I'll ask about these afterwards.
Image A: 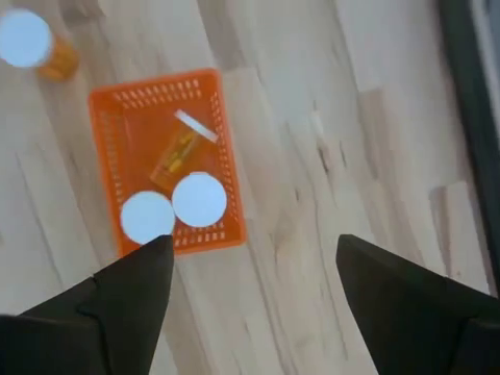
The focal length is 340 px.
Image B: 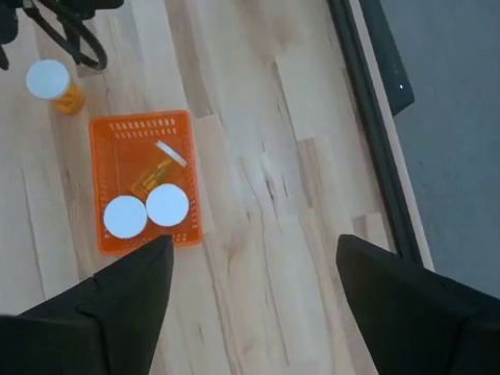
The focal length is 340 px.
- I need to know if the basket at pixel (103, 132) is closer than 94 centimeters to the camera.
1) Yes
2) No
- 1)
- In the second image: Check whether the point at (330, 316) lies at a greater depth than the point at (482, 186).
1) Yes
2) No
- 2)
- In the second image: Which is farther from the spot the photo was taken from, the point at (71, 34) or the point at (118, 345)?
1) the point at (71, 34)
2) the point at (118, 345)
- 1)
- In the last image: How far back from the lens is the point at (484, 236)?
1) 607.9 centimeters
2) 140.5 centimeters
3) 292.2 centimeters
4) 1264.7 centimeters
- 2)
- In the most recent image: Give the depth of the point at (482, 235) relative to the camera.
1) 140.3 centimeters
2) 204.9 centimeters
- 1)
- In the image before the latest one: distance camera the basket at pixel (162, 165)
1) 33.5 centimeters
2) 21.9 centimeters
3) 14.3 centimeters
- 1)
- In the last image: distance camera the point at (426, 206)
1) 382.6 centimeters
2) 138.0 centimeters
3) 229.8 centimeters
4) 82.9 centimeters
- 2)
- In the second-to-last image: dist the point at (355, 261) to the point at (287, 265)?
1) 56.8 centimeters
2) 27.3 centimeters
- 2)
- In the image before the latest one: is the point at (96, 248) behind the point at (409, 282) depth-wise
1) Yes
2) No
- 1)
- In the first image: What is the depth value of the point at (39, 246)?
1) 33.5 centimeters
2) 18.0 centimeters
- 1)
